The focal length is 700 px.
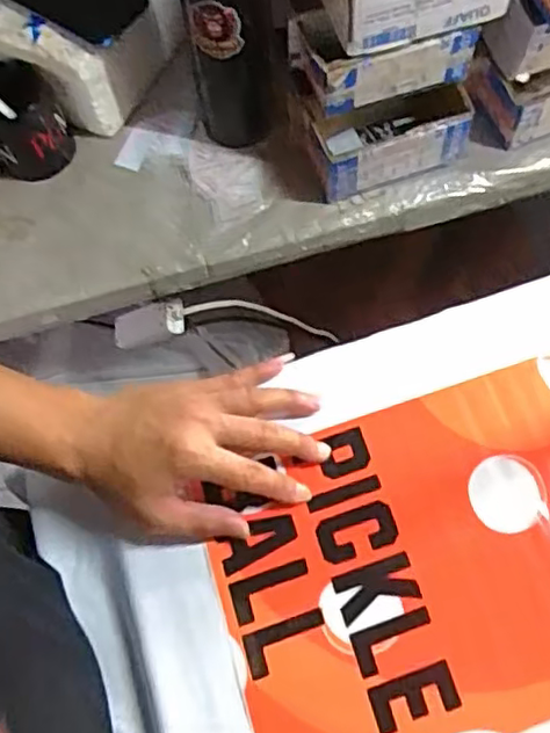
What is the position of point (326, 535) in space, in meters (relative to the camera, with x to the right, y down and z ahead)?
(0.036, 0.112, 0.478)

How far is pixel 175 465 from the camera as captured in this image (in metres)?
0.448

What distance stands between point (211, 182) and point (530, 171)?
349 millimetres

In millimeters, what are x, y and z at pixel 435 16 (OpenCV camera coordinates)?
(138, -301, 566)

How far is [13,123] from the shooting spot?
69.3 cm

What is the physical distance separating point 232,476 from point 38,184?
1.542 ft

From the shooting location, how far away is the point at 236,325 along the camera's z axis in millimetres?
994

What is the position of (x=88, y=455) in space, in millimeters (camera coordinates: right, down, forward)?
(-117, 54, 457)

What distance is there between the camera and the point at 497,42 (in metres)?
0.638

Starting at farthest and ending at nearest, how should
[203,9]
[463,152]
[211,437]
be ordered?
[463,152] > [203,9] > [211,437]

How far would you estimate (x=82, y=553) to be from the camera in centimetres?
49.5

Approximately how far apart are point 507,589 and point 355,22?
0.449m

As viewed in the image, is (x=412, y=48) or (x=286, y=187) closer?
(x=412, y=48)

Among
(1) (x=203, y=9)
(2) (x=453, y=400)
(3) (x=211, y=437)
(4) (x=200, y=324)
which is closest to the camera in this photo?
(3) (x=211, y=437)

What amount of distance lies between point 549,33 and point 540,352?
320 mm

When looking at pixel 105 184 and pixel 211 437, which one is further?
pixel 105 184

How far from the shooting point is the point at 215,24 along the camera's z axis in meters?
0.593

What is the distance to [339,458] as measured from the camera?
1.622 ft

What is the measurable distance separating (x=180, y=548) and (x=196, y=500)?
0.035 meters

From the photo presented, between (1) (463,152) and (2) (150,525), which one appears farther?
(1) (463,152)

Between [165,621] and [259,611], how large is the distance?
0.060 metres

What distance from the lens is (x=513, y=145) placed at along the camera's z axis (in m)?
0.722

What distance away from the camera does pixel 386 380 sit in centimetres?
51.6
